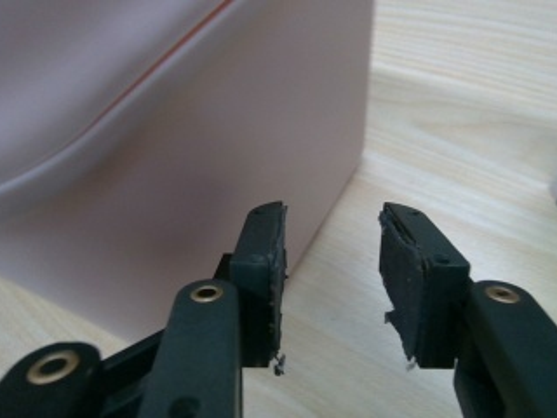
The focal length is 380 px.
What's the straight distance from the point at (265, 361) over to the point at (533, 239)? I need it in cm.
15.2 centimeters.
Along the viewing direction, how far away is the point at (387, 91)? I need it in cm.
24.0 centimeters.
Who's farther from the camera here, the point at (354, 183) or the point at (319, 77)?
The point at (354, 183).
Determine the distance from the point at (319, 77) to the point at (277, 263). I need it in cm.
5.8 centimeters.
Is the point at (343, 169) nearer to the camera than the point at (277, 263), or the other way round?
The point at (277, 263).
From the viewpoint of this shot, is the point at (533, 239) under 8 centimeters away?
No.
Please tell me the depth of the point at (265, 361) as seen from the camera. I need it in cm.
7.9 centimeters.
